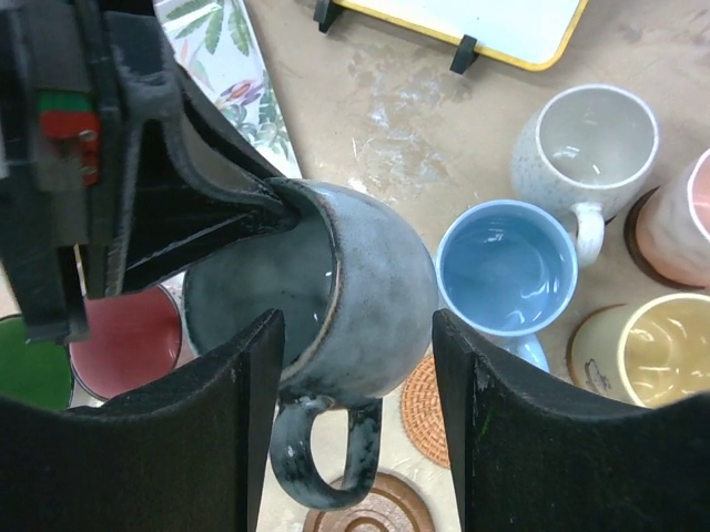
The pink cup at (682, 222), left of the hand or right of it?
right
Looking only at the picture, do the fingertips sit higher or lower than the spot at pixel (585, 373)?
higher
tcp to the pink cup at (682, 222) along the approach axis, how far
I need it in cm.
11.6 cm
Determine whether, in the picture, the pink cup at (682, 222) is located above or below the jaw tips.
above
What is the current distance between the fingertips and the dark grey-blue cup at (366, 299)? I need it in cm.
0.7 cm
